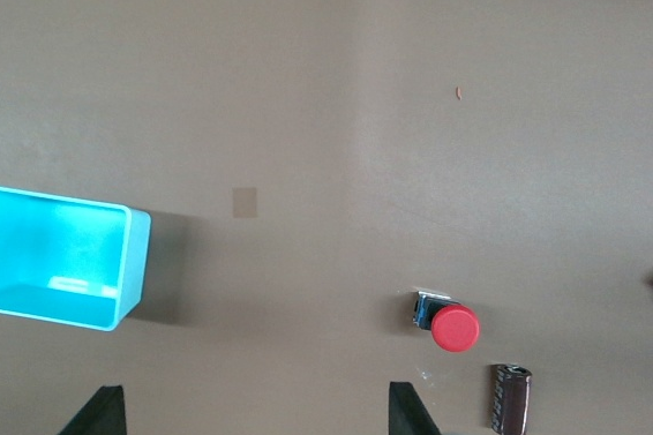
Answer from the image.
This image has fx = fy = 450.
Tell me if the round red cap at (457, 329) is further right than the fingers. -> yes
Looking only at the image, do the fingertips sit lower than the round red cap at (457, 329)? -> Yes.
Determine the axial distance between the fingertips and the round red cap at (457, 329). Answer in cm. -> The round red cap at (457, 329): 19.1 cm.
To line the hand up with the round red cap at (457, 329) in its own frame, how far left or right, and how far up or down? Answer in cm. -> Go 14.7 cm right and 3.8 cm down.
